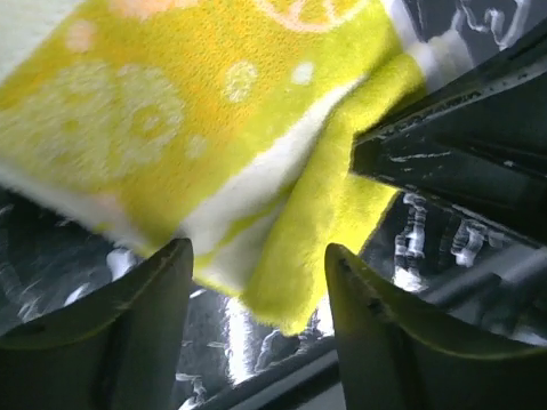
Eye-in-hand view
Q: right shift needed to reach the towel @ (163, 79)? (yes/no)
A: No.
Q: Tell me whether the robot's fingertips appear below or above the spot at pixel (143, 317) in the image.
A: Above.
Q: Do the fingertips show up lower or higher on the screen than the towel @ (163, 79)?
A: Lower.
